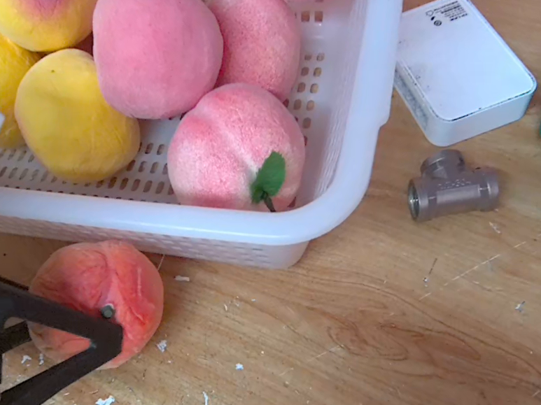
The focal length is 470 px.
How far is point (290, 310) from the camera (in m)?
0.285
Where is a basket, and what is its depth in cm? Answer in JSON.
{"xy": [155, 42], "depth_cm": 24.7}
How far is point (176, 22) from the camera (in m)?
0.248
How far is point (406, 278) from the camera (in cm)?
28.2
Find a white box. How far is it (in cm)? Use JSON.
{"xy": [461, 68], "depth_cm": 31.8}
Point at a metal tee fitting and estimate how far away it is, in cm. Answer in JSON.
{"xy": [455, 190], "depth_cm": 27.8}
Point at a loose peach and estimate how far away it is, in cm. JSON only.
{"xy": [97, 277], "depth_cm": 24.2}
